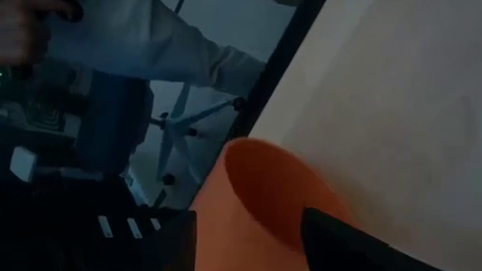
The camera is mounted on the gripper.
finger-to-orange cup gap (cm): 6.3
